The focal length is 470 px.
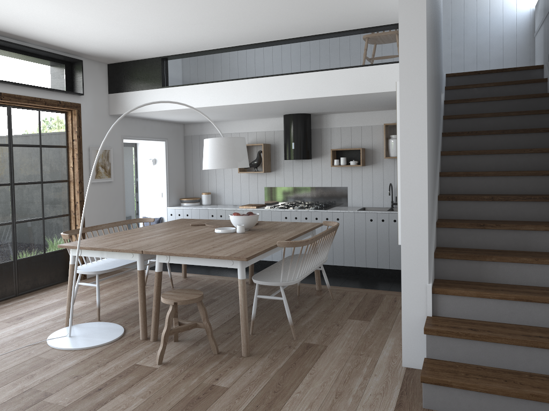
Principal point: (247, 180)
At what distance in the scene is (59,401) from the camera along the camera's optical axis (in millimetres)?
2919

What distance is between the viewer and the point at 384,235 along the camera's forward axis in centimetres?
633

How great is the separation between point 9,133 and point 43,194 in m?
0.83

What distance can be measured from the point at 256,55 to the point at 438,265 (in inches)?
130

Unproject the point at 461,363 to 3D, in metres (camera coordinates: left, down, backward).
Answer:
(-1.31, 1.12, -2.89)

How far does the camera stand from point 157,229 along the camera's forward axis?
511cm

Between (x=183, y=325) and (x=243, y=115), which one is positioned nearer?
(x=183, y=325)

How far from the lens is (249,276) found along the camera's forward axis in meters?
5.62

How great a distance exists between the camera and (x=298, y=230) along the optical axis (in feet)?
15.6

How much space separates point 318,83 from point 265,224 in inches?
66.2

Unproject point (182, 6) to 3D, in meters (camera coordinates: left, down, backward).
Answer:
(0.58, -1.54, -4.21)

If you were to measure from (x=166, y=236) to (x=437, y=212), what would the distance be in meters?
2.46

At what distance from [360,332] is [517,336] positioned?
138 cm

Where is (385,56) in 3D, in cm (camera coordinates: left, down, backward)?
(-146, -131, -502)

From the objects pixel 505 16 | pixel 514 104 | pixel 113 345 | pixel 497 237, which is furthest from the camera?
pixel 505 16

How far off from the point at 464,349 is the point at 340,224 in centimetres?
371

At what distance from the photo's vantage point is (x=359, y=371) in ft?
10.6

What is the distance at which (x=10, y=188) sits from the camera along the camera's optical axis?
5264 mm

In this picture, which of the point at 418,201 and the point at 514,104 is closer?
the point at 418,201

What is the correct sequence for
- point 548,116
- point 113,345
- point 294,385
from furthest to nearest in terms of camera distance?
point 548,116
point 113,345
point 294,385

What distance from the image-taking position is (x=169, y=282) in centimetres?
581

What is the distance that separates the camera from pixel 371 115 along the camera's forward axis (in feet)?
22.6

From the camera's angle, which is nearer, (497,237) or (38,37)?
(497,237)
